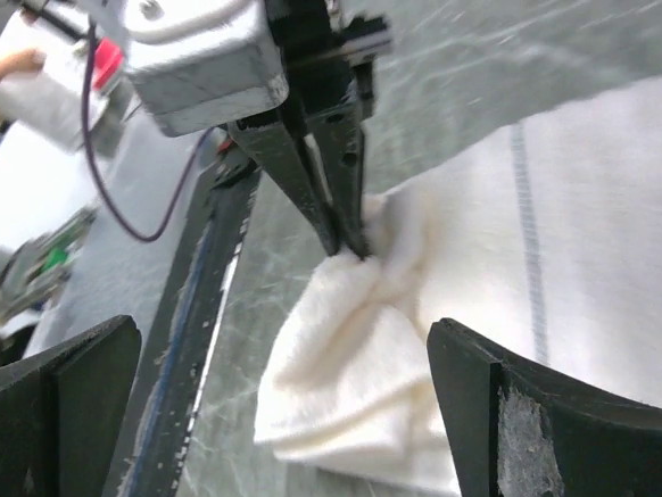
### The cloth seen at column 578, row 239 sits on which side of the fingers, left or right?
Right.

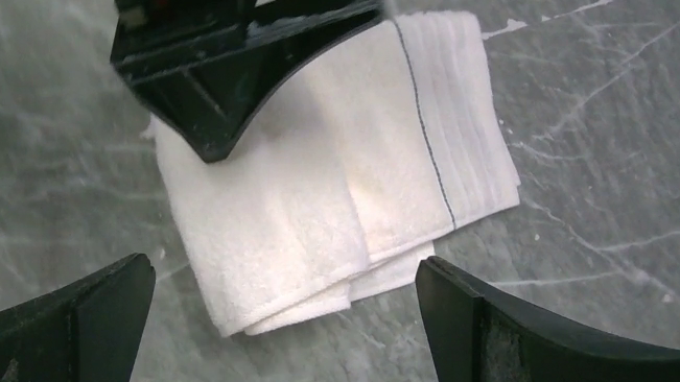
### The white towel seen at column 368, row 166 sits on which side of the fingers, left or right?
Right.

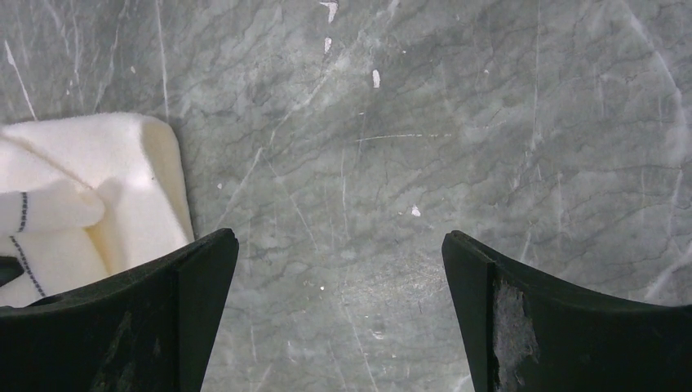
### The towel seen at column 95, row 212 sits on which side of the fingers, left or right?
Left.

